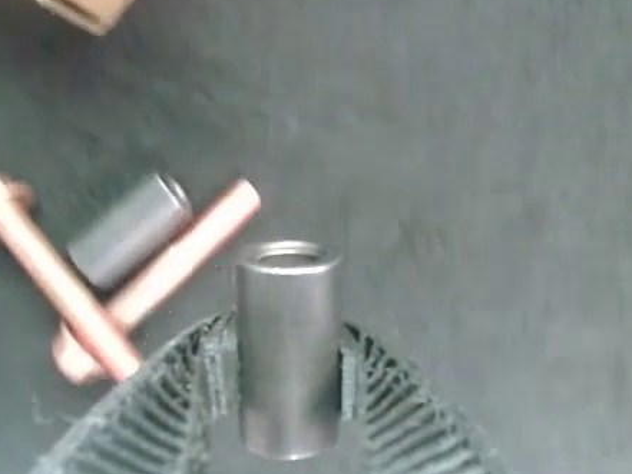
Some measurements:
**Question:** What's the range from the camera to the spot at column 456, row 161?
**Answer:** 20.5 centimetres

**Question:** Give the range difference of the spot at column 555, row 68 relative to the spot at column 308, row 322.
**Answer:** 9.2 centimetres

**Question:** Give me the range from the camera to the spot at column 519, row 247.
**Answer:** 20.6 centimetres

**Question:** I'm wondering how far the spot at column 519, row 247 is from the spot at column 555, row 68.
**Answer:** 5.6 centimetres

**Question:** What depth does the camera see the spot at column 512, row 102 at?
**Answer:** 20.3 centimetres

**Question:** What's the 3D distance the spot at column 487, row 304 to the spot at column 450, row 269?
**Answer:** 1.6 centimetres

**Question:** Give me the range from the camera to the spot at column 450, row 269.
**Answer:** 20.6 centimetres

